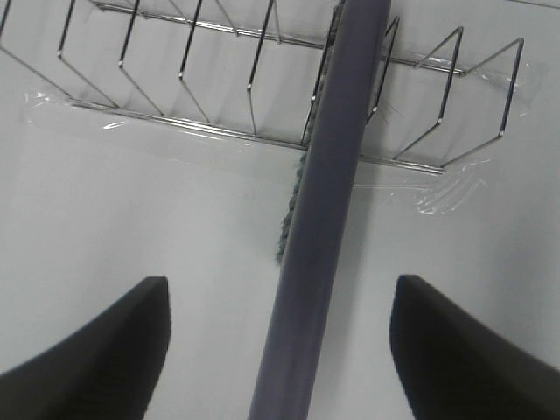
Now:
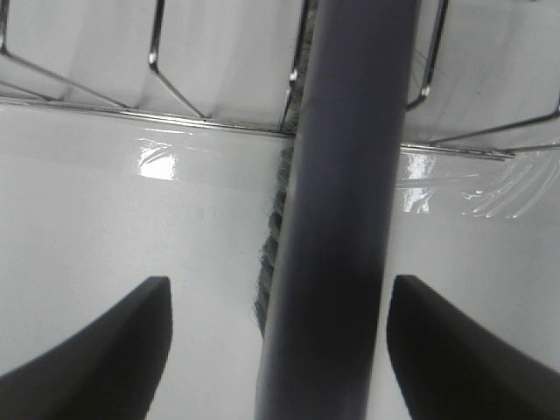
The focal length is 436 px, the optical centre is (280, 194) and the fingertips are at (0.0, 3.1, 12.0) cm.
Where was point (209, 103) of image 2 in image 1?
[258, 125]
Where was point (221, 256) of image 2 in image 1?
[256, 224]
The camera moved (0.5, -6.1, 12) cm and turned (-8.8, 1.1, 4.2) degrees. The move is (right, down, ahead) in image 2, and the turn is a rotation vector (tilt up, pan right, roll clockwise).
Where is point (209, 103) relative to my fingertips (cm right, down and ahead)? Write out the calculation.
Same point in image 1: (258, 125)
Lens distortion: small
With the camera's turn undone = (258, 125) rotated by (8.8, -1.1, -4.2) degrees = (241, 56)
Shift in y = 56 - 103 = -47 px
Pixels from centre = 56 - 194 = -138 px
Depth = (focal length * move down - pixels from centre * move ahead) / shift = (436 * (-6.1) - (-138) * 12) / (-47) = (-2659.6 - (-1656)) / (-47) = -1003.6 / (-47) = 21.4 cm
Right of the camera = (x - centre x) * depth / focal length = (209 - 280) * 21.4 / 436 = -3.5 cm
Down from the camera = (y - centre y) * depth / focal length = (103 - 194) * 21.4 / 436 = -4.5 cm
From the fingertips = (right, down, depth) - fingertips = (-3.5, -4.5, 21.4) - (0.0, 3.1, 12.0) = (-3.5, -7.6, 9.4) cm
Between the fingers? no
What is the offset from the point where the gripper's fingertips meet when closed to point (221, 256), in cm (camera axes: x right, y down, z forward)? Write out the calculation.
Same point in image 1: (256, 224)
Lens distortion: small
With the camera's turn undone = (256, 224) rotated by (8.8, -1.1, -4.2) degrees = (247, 159)
Shift in y = 159 - 256 = -97 px
Pixels from centre = 159 - 194 = -35 px
Depth = (focal length * move down - pixels from centre * move ahead) / shift = (436 * (-6.1) - (-35) * 12) / (-97) = (-2659.6 - (-420)) / (-97) = -2239.6 / (-97) = 23.1 cm
Right of the camera = (x - centre x) * depth / focal length = (221 - 280) * 23.1 / 436 = -3.1 cm
Down from the camera = (y - centre y) * depth / focal length = (256 - 194) * 23.1 / 436 = 3.3 cm
From the fingertips = (right, down, depth) - fingertips = (-3.1, 3.3, 23.1) - (0.0, 3.1, 12.0) = (-3.1, 0.2, 11.1) cm
Between the fingers? no
